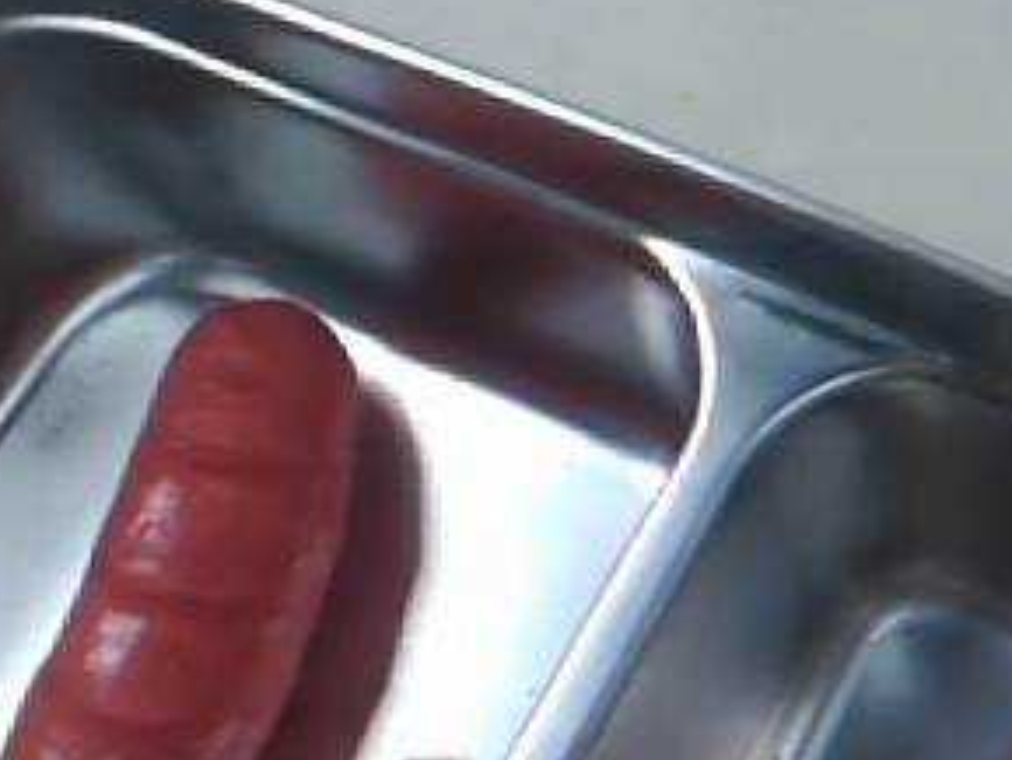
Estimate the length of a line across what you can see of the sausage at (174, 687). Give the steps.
Actual size ≈ 2.7 cm
Edge pixels: (61, 636), (272, 731)
Size in pixels = √((272 − 61)² + (731 − 636)²) = 231 px
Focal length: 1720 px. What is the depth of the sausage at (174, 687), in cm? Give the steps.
Distance from the camera = focal length × actual size / size in pixels = 1720 × 2.7 / 231 = 20.1 cm
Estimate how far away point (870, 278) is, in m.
0.175
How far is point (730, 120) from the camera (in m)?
0.253
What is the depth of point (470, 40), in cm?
26.6
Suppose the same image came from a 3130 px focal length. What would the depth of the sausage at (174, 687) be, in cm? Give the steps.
Distance from the camera = focal length × actual size / size in pixels = 3130 × 2.7 / 231 = 36.6 cm
